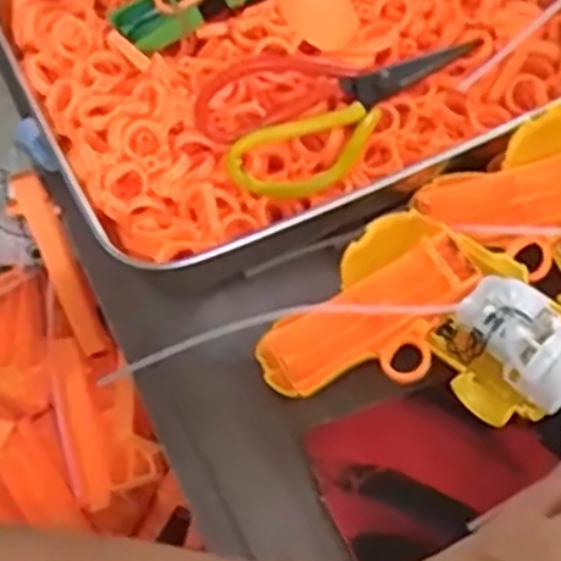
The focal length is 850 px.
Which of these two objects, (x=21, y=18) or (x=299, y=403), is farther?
(x=21, y=18)

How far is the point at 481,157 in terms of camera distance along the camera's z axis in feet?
1.587

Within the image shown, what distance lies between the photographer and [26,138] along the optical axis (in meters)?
0.550

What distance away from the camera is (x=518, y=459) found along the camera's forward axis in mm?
397

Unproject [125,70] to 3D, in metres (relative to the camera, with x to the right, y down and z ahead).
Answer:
(-0.089, -0.122, 0.532)

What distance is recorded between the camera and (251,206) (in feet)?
1.547

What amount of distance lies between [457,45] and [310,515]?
296 millimetres

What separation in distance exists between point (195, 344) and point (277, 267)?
0.068 m

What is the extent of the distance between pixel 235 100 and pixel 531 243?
18.9 centimetres

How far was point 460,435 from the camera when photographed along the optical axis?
0.410m

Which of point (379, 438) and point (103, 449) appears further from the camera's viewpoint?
point (103, 449)

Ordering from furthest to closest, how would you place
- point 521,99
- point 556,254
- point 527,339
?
point 521,99 > point 556,254 > point 527,339

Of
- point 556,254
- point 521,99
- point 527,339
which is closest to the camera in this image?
point 527,339

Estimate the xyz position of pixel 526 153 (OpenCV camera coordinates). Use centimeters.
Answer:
(13.1, -6.8, 45.1)

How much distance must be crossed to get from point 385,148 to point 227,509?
8.75 inches

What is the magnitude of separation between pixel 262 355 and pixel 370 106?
16.2cm

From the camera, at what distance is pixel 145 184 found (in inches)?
18.75

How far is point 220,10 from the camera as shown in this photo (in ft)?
1.733

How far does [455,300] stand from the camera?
420 millimetres

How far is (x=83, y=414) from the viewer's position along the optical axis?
550mm

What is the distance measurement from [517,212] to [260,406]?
0.562 ft

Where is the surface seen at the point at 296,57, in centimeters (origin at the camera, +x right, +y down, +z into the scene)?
(1.1, -12.8, 51.4)

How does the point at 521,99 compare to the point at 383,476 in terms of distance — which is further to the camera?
the point at 521,99
